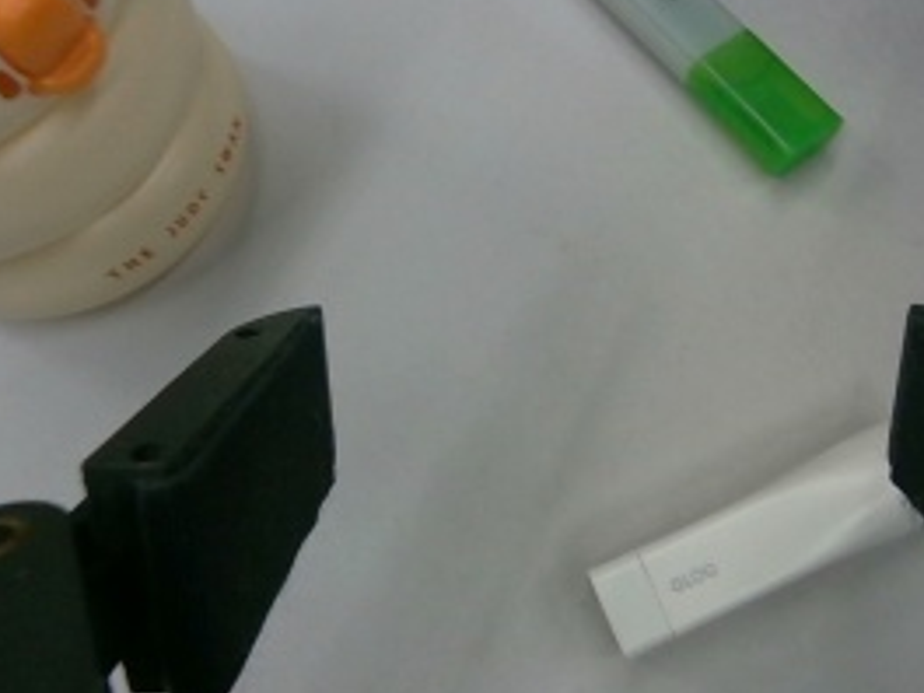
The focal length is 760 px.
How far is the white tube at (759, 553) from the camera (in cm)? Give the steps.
Real span ≈ 1.8 cm
Edge pixels: (739, 507), (774, 586)
Apparent span = sqrt((774 - 739)^2 + (586 - 507)^2) = 86 px
Distance = focal length * real span / apparent span = 760 * 1.8 / 86 = 15.9 cm
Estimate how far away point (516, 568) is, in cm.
17.8
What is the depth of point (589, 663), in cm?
17.0
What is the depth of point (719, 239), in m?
0.209
